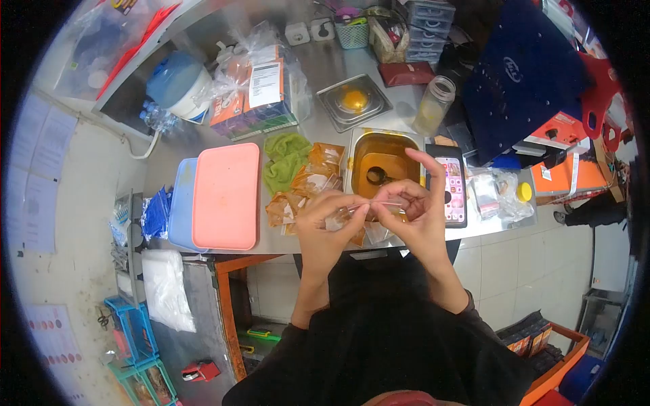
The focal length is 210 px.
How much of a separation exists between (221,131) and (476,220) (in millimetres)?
748

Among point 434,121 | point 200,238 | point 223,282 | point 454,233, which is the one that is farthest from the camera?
point 223,282

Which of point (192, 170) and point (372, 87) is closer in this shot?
point (372, 87)

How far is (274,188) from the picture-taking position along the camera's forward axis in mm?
517

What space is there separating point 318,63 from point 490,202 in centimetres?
77.6

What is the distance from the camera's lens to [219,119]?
1.531ft

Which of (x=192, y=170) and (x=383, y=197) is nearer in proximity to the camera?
(x=383, y=197)

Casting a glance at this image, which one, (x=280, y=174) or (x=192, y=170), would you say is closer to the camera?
(x=280, y=174)

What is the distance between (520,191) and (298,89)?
0.74 m

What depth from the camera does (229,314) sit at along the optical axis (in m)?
0.58

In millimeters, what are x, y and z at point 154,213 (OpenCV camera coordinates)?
(-654, 18, 599)

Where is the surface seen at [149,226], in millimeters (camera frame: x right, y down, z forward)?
(-692, 70, 597)

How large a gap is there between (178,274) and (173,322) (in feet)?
0.64

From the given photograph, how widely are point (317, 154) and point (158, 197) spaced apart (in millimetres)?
628

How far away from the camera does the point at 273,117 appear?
49.2 centimetres

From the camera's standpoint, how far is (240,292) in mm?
1215

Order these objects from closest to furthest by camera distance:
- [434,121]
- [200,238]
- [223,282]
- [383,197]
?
[383,197] < [434,121] < [200,238] < [223,282]

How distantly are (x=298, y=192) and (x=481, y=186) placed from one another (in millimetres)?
488

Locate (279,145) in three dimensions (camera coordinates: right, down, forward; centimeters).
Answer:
(-12.4, -17.2, 54.4)

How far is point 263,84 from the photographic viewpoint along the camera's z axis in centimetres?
43.4

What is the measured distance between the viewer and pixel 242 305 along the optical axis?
1231 mm

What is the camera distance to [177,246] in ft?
1.98

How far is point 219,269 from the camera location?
0.58m
